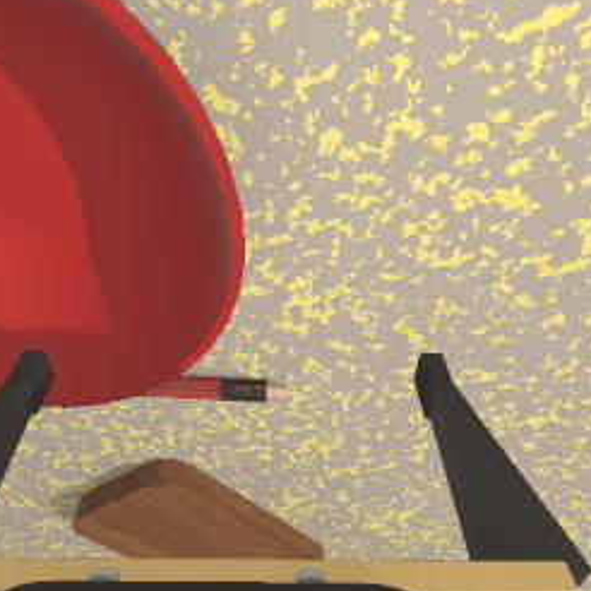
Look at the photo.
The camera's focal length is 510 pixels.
Which is nearest the camera out of the tray at column 183, row 520 and the pen at column 219, row 390? Reply in plain English.

It's the pen.

What is the depth value of the spot at column 13, row 145 (cm)? Reply in plain English.

It's roughly 15.5 cm from the lens.

closest to cam between the spot at column 215, row 524 and the spot at column 51, row 428? Reply in plain English.

The spot at column 51, row 428 is closer.

Estimate depth: the spot at column 323, row 260. (in cm) Reply in plain English.

Its depth is about 18.9 cm.

distance camera the spot at column 99, row 279
(in cm) Reply in plain English.

It's roughly 18.0 cm from the lens.

is the spot at column 534, row 289 nearer to camera compared to the spot at column 344, row 32
Answer yes or no.

No

So how far is the tray at column 183, row 520 from the pen at column 219, row 390 (cm)? Reply in plain English.

Looks like 14.0 cm.

